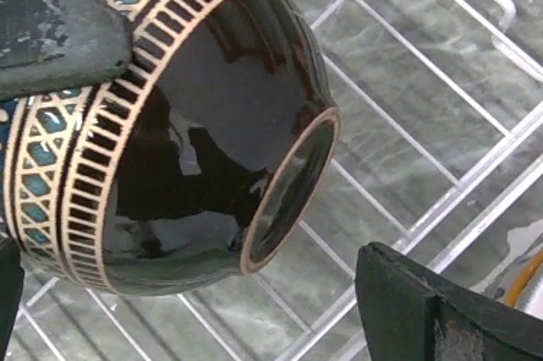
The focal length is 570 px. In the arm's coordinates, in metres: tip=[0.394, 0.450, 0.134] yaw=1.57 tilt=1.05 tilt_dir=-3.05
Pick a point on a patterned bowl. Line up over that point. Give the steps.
Patterned bowl: at (163, 179)
Spot straight below the gripper: (196, 247)
Gap right in the picture ≈ -0.003 m
Gap up in the picture ≈ 0.014 m
Picture right, in the arm's axes = (cos(yaw), sin(yaw)) = (cos(1.57), sin(1.57)) = (0.001, 1.000)
Picture up, in the arm's axes = (-sin(yaw), cos(yaw)) = (-1.000, 0.001)
Move = gap right · picture right + gap up · picture up = -0.003 · (0.001, 1.000) + 0.014 · (-1.000, 0.001) = (-0.014, -0.003) m
Goal = tip + move = (0.394, 0.450) + (-0.014, -0.003) = (0.380, 0.447) m
Distance to move = √((-0.014)² + (-0.003)²) = 0.014 m
Lined up already (within 0.02 m)? 0.014 < 0.02, so yes
